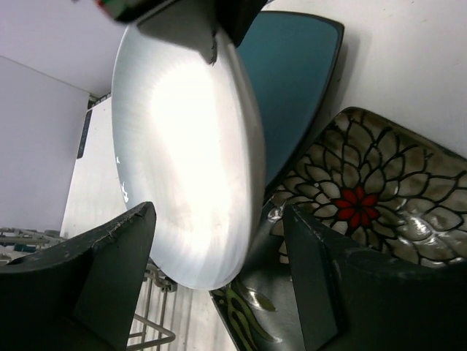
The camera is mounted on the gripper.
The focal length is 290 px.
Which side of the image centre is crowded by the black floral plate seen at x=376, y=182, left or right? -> right
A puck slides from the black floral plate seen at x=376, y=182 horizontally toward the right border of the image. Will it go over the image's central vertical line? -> no
